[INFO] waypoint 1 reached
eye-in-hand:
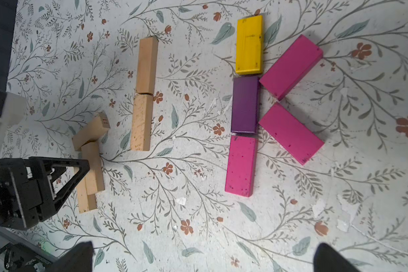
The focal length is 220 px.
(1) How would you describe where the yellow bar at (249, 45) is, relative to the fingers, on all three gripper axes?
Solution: I'd say 4.8 cm to the right, 5.4 cm up and 20.4 cm forward.
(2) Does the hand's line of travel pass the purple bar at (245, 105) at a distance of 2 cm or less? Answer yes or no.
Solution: No.
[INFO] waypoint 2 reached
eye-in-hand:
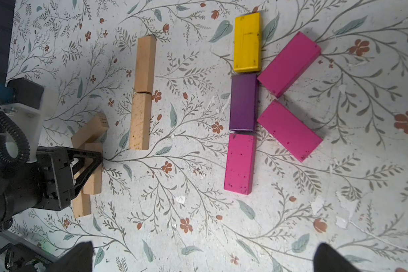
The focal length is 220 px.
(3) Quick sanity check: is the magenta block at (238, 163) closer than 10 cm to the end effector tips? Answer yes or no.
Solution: No.
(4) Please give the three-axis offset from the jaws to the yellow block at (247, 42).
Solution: The fingertips need to go 4.6 cm to the right, 5.6 cm up and 20.5 cm forward.
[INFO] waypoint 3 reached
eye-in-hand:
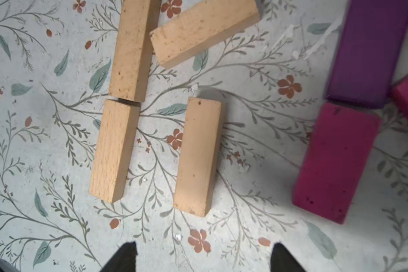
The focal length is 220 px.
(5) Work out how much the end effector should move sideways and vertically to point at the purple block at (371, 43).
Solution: Go 8.9 cm to the right and 7.2 cm up.
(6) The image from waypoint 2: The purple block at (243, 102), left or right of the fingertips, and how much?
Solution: Should be 4.2 cm to the right.
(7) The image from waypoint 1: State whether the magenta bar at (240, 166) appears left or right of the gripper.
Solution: That's right.
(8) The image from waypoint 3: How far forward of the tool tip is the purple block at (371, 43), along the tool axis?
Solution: About 6.5 cm, forward only.
